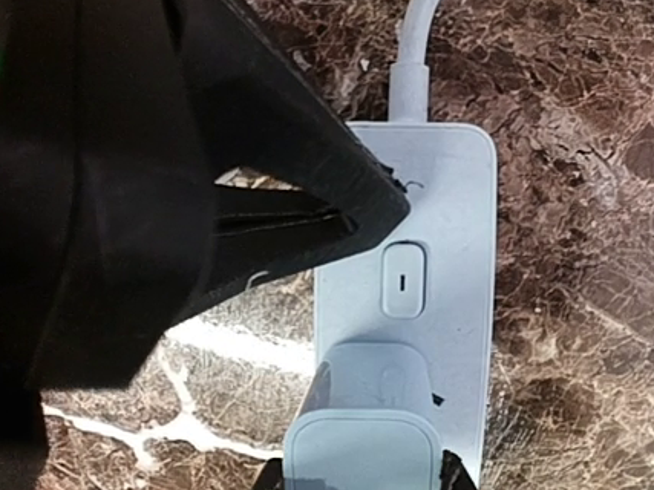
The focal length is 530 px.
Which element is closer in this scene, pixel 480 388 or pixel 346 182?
pixel 346 182

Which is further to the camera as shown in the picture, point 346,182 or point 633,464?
point 633,464

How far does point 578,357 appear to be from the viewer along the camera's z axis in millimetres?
153

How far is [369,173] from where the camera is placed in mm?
91

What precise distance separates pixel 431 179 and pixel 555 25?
6.8cm

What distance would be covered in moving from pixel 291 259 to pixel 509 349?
0.087 metres

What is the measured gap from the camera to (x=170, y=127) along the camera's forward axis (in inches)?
1.26

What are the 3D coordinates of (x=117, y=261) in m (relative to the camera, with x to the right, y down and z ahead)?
(-0.011, 0.001, 0.027)

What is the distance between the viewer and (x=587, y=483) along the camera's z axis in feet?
0.525

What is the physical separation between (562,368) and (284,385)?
0.090 m

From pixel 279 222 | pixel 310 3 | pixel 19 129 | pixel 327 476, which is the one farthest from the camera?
pixel 310 3

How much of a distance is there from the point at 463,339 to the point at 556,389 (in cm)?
6.0

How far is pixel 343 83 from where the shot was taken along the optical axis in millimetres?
148

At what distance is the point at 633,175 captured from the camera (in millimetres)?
140

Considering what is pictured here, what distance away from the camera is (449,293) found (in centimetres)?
12.0

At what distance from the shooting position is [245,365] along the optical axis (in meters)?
0.168

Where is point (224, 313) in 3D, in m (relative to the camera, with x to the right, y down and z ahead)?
(-0.033, 0.022, 0.166)

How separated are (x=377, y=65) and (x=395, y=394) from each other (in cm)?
9.7

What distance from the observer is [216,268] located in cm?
9.5

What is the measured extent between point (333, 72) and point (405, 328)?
0.251 ft

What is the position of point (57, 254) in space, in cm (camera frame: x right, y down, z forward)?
(-1.4, 0.1, 2.5)

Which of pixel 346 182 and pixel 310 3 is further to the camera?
pixel 310 3

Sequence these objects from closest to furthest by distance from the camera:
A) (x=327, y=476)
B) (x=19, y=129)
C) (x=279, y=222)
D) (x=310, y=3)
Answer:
(x=19, y=129)
(x=327, y=476)
(x=279, y=222)
(x=310, y=3)
